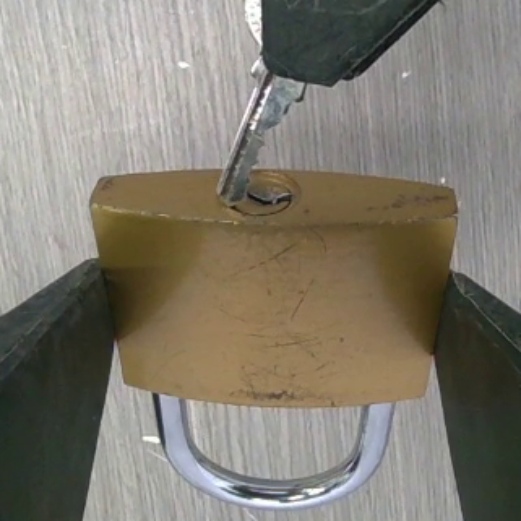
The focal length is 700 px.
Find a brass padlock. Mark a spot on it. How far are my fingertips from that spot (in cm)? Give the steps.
Where the fingertips would meet: pixel (275, 284), depth ≈ 14.9 cm
Brass padlock: pixel (278, 292), depth ≈ 13.0 cm
Forward = object depth - fingertip depth = 13.0 - 14.9 = -1.9 cm
Right of the fingertips ≈ 0.1 cm
Down from the fingertips ≈ -0.1 cm
Straight-line distance = sqrt(forward^2 + right^2 + down^2) = sqrt((-1.9)^2 + 0.1^2 + (-0.1)^2) = 1.9 cm
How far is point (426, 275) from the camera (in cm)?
13.1
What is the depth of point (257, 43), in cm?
27.3
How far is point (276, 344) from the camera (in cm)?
13.8
